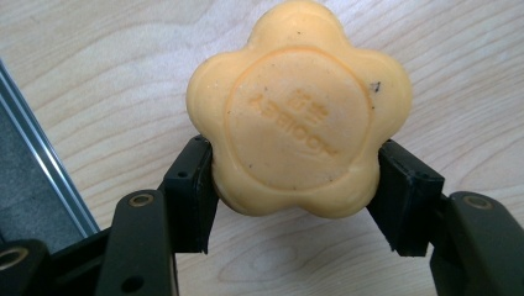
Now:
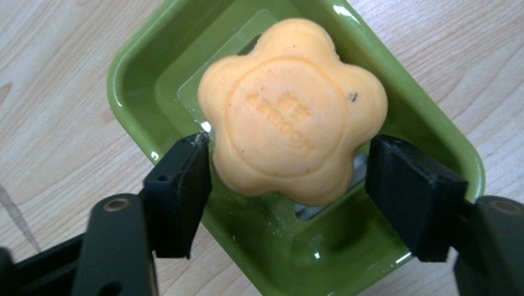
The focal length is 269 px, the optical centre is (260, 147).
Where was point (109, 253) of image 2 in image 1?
on the gripper
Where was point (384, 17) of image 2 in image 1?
out of view
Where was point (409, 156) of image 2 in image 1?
on the gripper
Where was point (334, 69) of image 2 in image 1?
moved
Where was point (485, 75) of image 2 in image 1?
out of view
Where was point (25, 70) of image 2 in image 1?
out of view
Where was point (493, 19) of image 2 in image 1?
out of view
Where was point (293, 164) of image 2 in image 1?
moved
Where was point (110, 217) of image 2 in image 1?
on the gripper
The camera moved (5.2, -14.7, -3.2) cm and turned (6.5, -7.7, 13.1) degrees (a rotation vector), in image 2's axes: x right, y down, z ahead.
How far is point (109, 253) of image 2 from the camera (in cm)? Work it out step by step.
Same point in image 1: it moves with the camera, so can't triangulate
Estimated depth ≈ 5.3 cm
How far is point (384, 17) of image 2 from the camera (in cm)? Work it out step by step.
Same point in image 1: out of view, so can't triangulate
Estimated depth ≈ 11.7 cm
